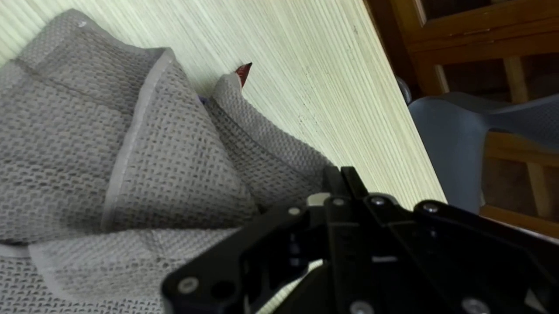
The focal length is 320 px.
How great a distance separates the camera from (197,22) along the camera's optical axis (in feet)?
0.916

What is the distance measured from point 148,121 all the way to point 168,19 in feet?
0.348

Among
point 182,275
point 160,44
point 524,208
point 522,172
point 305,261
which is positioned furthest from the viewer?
point 524,208

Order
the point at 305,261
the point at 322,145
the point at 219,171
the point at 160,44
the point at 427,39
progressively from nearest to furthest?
the point at 305,261, the point at 219,171, the point at 160,44, the point at 322,145, the point at 427,39

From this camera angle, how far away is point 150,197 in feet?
0.680

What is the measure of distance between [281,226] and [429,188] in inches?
17.11

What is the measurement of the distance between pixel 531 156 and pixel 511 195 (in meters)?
0.267

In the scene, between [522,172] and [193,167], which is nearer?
[193,167]

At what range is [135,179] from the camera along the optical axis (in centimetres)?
20.7

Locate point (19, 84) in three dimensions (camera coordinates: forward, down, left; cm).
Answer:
(21.2, -4.6, 17.5)

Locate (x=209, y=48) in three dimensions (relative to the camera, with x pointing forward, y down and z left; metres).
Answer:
(0.288, -0.095, 0.066)

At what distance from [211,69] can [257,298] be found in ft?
0.760

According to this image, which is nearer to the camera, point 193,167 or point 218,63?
point 193,167

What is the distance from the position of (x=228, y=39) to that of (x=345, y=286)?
26.7 cm

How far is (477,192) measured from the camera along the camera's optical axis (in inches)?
42.24

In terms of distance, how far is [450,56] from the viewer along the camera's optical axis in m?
1.160

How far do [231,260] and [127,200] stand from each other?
5.56 inches

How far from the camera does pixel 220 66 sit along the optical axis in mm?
295

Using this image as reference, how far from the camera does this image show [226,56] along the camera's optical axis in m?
0.297

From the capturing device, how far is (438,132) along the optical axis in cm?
93.1

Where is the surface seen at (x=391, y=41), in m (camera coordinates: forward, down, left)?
(1.322, -0.466, -0.452)

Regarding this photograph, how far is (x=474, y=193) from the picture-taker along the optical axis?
3.489 ft

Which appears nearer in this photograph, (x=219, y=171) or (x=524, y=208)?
(x=219, y=171)
